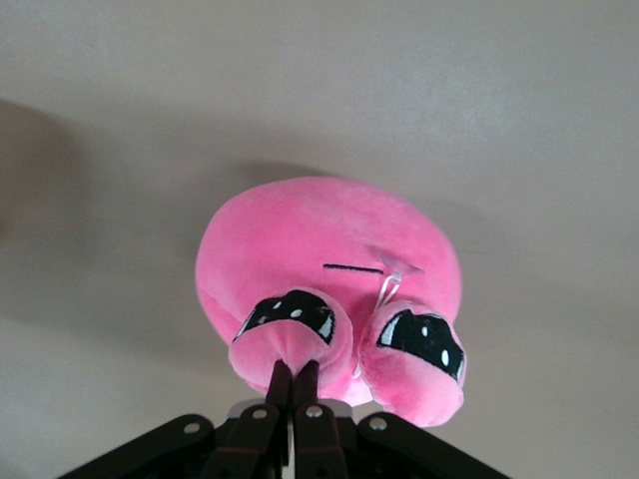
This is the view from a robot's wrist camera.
Question: Depth reading at the point at (142, 411) (meters)?
Answer: About 0.503 m from the camera.

Question: Depth reading at the point at (496, 462) (meters)?
Answer: About 0.499 m from the camera.

Question: Depth reading at the point at (225, 262) (meters)?
Answer: About 0.233 m from the camera.

Question: Depth reading at the point at (153, 35) (meters)?
Answer: About 0.363 m from the camera.

Question: Depth reading at the point at (183, 212) (meters)?
Answer: About 0.416 m from the camera.

